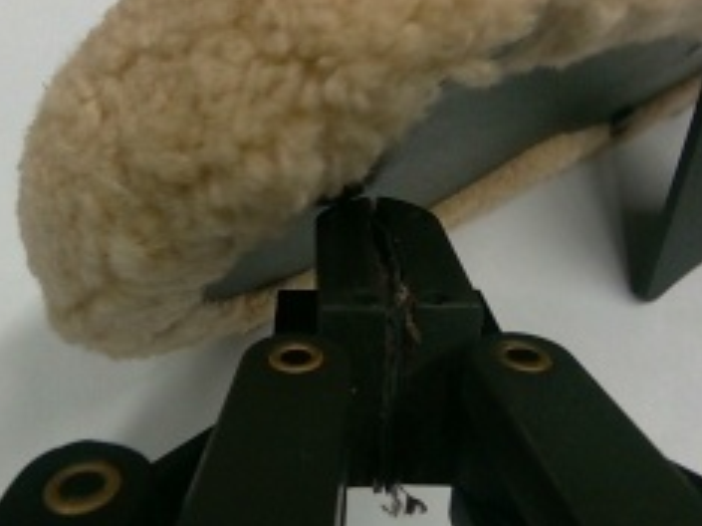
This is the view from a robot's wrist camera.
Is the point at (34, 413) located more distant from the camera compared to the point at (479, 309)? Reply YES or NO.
YES
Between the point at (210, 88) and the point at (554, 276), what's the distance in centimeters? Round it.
13cm
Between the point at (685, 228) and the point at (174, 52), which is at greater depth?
the point at (685, 228)
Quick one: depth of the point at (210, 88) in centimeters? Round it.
7cm
